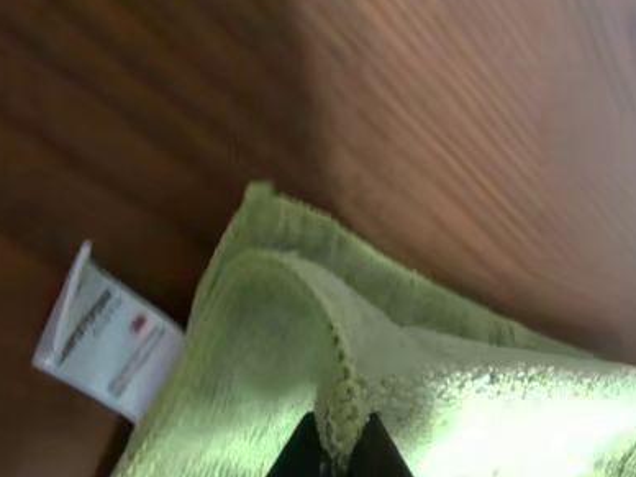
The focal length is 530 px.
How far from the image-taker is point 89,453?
11.4cm

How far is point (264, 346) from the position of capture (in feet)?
0.441

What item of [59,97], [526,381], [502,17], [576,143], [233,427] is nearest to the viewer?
[59,97]

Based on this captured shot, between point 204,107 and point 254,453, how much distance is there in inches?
3.46

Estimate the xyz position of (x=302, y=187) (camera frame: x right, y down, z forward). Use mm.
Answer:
(-4, -14, 149)

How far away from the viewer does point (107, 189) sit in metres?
0.114

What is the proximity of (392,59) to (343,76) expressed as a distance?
0.078 ft

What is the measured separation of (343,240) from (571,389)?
121 mm

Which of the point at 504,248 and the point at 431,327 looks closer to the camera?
the point at 431,327

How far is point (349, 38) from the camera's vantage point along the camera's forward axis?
15.8cm

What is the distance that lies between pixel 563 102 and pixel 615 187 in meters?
0.088

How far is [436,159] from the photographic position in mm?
191

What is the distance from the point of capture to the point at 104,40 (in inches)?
4.39

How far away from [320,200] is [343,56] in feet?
0.142

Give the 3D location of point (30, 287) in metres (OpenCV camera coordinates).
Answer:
(-0.056, 0.010, 0.105)

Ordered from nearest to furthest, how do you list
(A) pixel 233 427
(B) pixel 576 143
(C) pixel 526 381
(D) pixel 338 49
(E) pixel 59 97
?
(E) pixel 59 97, (A) pixel 233 427, (D) pixel 338 49, (C) pixel 526 381, (B) pixel 576 143

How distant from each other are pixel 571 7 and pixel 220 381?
0.804ft

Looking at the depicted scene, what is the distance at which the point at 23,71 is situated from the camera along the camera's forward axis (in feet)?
0.334

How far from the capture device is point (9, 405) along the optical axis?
0.338 feet

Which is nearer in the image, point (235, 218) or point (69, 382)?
point (69, 382)

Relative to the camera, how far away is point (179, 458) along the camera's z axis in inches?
4.94

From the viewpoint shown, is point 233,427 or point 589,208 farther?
point 589,208

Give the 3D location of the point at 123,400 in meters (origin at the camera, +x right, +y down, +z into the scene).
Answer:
(-0.043, 0.036, 0.118)
